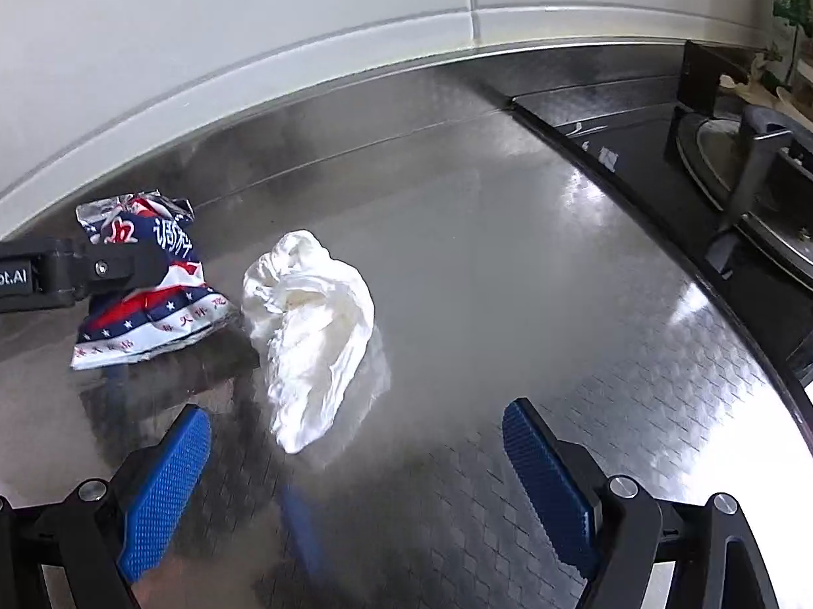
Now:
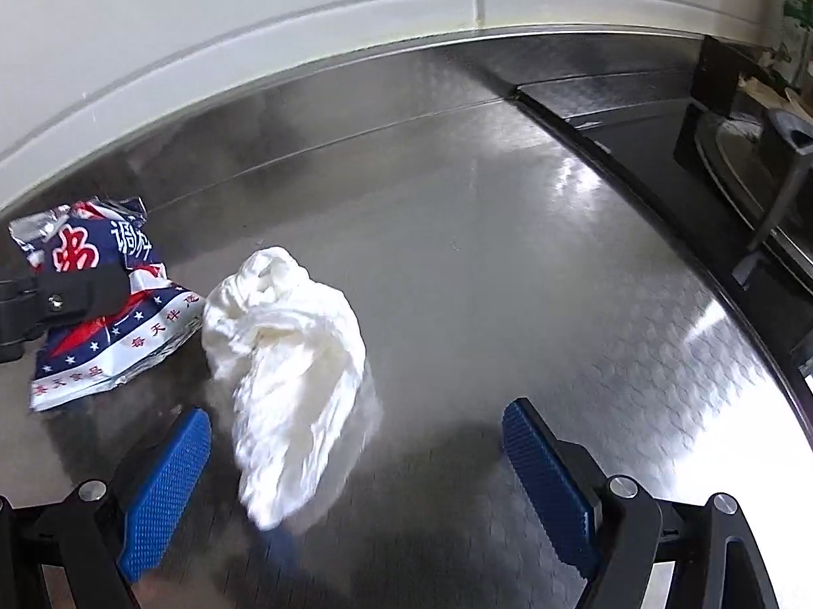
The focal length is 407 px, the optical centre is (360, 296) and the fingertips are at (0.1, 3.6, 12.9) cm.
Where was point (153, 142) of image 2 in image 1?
[186, 151]
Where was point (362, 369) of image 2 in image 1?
[371, 326]
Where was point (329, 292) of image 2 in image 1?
[346, 267]
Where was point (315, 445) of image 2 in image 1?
[333, 383]
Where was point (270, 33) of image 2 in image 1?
[290, 56]
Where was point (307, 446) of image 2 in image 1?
[326, 385]
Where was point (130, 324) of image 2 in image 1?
[162, 313]
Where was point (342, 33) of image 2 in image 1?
[353, 55]
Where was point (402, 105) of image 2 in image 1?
[407, 118]
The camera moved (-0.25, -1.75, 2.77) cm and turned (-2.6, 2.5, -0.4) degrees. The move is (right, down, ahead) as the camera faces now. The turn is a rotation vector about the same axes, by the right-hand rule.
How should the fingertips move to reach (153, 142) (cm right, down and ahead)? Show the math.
In image 1: (186, 151)
Lens distortion: too large to triangulate
Depth by eye: about 19.7 cm
Right of the camera: about -11.7 cm
Down from the camera: about -8.8 cm
Offset = (right, down, depth) - fingertips = (-11.7, -8.8, 19.7) - (0.1, 3.6, 12.9) = (-11.8, -12.4, 6.8) cm
Would closing now pinch that exact spot? no
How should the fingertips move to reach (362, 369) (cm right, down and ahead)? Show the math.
In image 1: (371, 326)
Lens distortion: small
Without the rotation = (371, 326) rotated by (2.6, -2.5, 0.4) degrees = (353, 307)
Shift in y = 307 - 369 = -62 px
Pixels from centre = 307 - 296 = 11 px
Depth = (focal length * move down - pixels from centre * move ahead) / shift = (407 * (-1.75) - 11 * 2.77) / (-62) = (-712.25 - 30.47) / (-62) = -742.72 / (-62) = 12.0 cm
Right of the camera = (x - centre x) * depth / focal length = (362 - 360) * 12.0 / 407 = 0.1 cm
Down from the camera = (y - centre y) * depth / focal length = (369 - 296) * 12.0 / 407 = 2.2 cm
Offset = (right, down, depth) - fingertips = (0.1, 2.2, 12.0) - (0.1, 3.6, 12.9) = (0.0, -1.4, -0.9) cm
Would closing now pinch that exact spot? maybe
